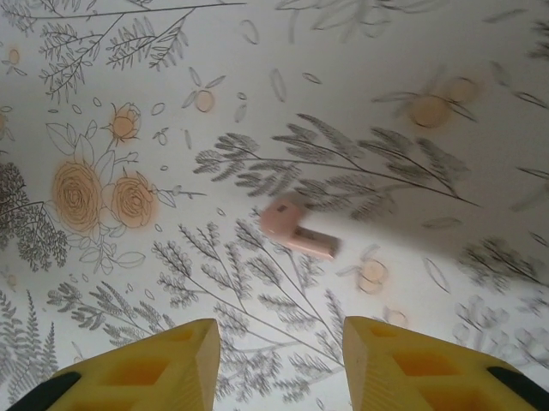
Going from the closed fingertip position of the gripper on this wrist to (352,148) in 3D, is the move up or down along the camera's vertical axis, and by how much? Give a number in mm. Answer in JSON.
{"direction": "up", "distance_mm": 56}

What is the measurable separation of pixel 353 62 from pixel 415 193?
0.051m

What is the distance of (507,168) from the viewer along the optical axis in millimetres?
105

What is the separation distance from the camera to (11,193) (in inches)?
8.17

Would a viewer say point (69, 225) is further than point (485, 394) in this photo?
Yes

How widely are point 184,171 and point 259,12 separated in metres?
0.074

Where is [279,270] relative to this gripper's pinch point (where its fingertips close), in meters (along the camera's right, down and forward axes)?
(0.000, -0.008, 0.048)

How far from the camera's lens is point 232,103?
140mm

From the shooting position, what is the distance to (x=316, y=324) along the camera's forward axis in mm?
139

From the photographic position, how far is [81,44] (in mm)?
168

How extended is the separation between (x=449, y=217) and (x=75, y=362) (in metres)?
0.226

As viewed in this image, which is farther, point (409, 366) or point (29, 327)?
point (29, 327)

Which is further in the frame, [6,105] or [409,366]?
[6,105]

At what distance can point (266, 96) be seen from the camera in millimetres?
134

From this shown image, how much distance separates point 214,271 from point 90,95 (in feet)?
0.365

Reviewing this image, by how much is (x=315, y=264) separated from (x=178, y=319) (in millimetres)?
80

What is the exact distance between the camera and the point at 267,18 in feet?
0.423

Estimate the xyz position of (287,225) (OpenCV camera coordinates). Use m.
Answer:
(0.004, 0.008, 0.127)

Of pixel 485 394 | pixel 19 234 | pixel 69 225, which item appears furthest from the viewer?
pixel 19 234

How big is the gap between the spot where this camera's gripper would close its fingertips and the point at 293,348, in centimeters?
5.8

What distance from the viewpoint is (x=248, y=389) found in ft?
0.513

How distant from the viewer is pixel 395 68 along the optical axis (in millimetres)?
114

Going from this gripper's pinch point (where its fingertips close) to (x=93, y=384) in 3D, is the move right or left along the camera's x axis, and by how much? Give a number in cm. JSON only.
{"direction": "left", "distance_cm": 3.4}

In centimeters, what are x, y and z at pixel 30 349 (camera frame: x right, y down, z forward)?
(-16.6, 9.7, 22.3)

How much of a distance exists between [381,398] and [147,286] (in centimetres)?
14.0

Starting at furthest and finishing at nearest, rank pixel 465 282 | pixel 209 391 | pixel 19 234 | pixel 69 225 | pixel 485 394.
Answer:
pixel 19 234 → pixel 69 225 → pixel 465 282 → pixel 209 391 → pixel 485 394

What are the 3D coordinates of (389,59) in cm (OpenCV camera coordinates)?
(3.9, -5.0, 11.4)
